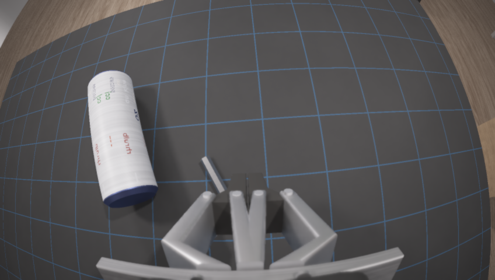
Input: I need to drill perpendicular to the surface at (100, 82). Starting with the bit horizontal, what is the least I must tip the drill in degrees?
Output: 81
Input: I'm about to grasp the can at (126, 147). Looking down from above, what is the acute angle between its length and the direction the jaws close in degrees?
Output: 69
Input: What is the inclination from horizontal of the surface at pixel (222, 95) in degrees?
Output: 0
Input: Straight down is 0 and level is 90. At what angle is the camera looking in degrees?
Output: 17
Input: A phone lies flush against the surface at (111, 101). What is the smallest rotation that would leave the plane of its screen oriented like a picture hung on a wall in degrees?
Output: 59
